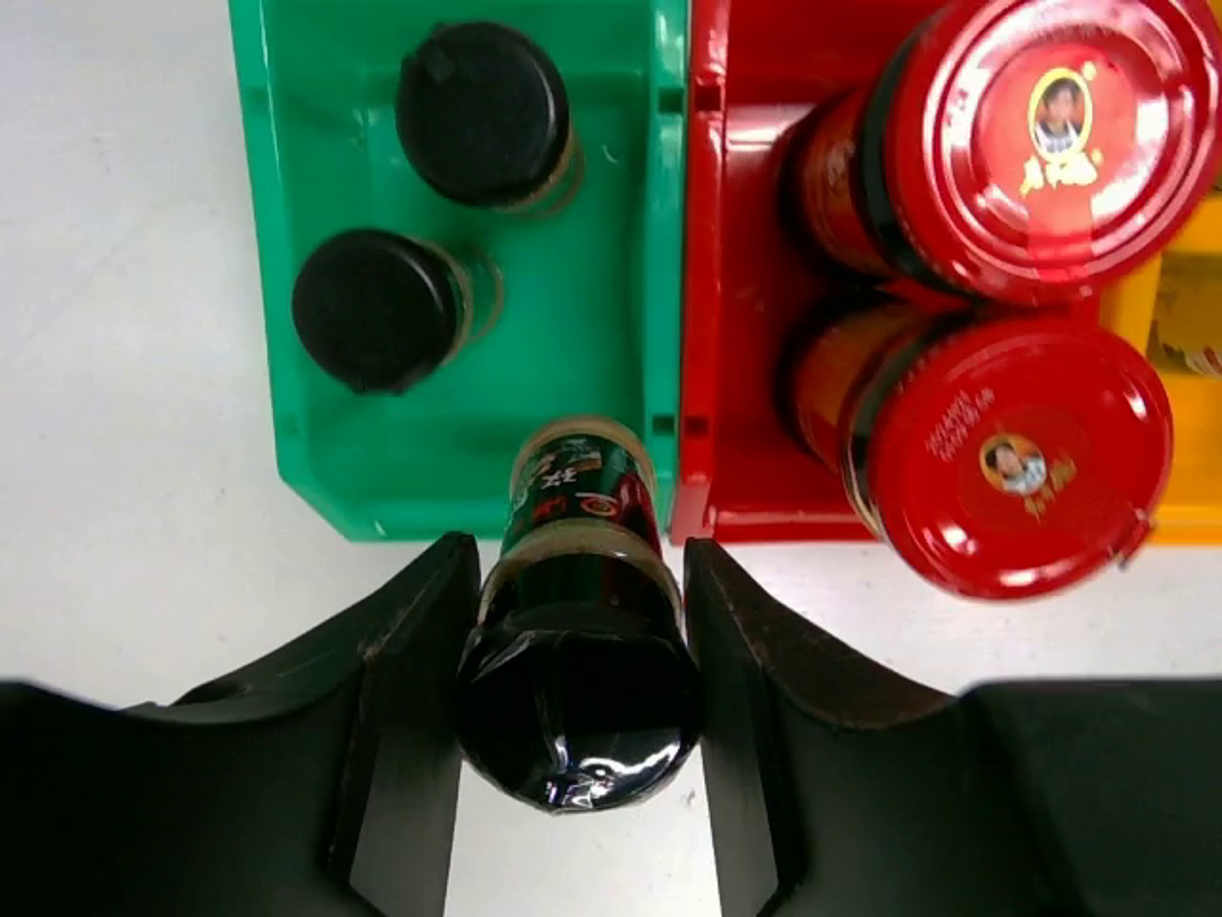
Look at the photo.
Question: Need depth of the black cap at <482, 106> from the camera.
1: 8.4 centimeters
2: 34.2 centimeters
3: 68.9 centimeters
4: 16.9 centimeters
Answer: 4

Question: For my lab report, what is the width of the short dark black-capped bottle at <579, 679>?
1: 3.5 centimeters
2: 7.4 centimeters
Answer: 1

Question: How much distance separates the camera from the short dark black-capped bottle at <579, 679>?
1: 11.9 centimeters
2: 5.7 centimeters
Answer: 1

